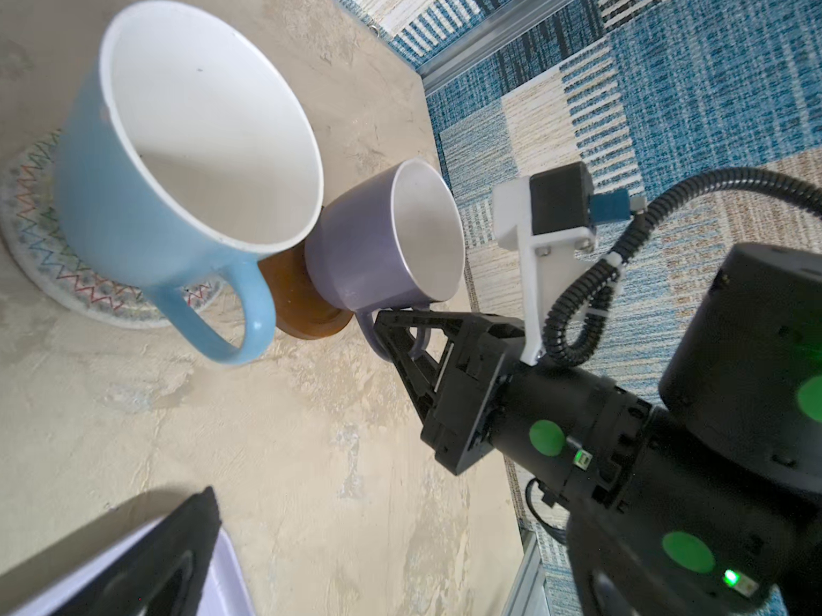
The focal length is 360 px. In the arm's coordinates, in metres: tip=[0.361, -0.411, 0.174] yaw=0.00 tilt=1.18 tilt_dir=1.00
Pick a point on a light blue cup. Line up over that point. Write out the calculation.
Light blue cup: at (173, 76)
Going straight down, the gripper lands at: (140, 504)
Gap right in the image ≈ -0.060 m, ignoring height (the point only appears right of the landing spot because of the viewpoint)
Gap up in the image ≈ 0.149 m
Image right, in the arm's axes = (cos(yaw), sin(yaw)) = (cos(0.00), sin(0.00)) = (1.000, 0.000)
Image up, in the arm's axes = (-sin(yaw), cos(yaw)) = (0.000, 1.000)
Move = gap right × image right + gap up × image up = -0.060 × (1.000, 0.000) + 0.149 × (0.000, 1.000) = (-0.060, 0.149) m
Goal = tip + move = (0.361, -0.411) + (-0.060, 0.149) = (0.301, -0.262) m
Length of the move = √((-0.060)² + 0.149²) = 0.161 m
Lined up to begin with (within 0.02 m)? 0.161 ≥ 0.02, so no
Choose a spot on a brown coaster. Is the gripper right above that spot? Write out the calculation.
Brown coaster: at (309, 318)
Going straight down, the gripper lands at: (140, 504)
Gap right in the image ≈ 0.082 m
Gap up in the image ≈ 0.117 m
Image right, in the arm's axes = (cos(yaw), sin(yaw)) = (cos(0.00), sin(0.00)) = (1.000, 0.000)
Image up, in the arm's axes = (-sin(yaw), cos(yaw)) = (0.000, 1.000)
Move = gap right × image right + gap up × image up = 0.082 × (1.000, 0.000) + 0.117 × (0.000, 1.000) = (0.082, 0.117) m
Goal = tip + move = (0.361, -0.411) + (0.082, 0.117) = (0.443, -0.294) m
Length of the move = √(0.082² + 0.117²) = 0.143 m
Lined up (within 0.02 m)? 0.143 ≥ 0.02, so no
